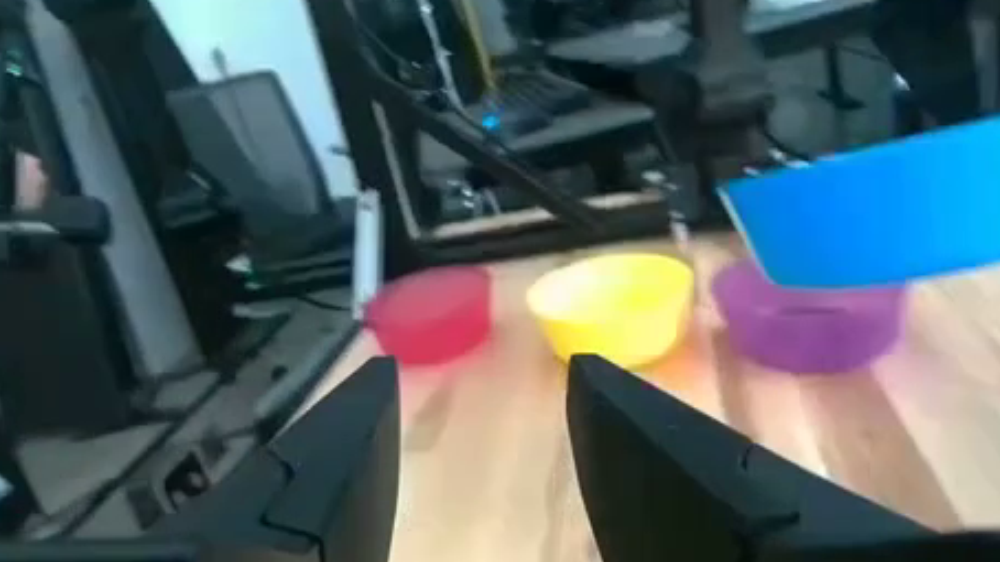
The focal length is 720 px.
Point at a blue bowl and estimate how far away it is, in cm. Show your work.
Pixel: (924, 206)
Edges: (892, 141), (924, 276)
Size in pixels = sqrt((924 - 892)^2 + (276 - 141)^2) = 139 px
Physical size ≈ 4.7 cm
Depth = focal length * physical size / size in pixels = 720 * 4.7 / 139 = 24.3 cm
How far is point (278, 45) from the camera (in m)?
3.171
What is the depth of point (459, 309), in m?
0.592
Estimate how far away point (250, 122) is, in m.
2.926
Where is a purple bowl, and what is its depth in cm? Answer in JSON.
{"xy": [800, 331], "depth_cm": 43.5}
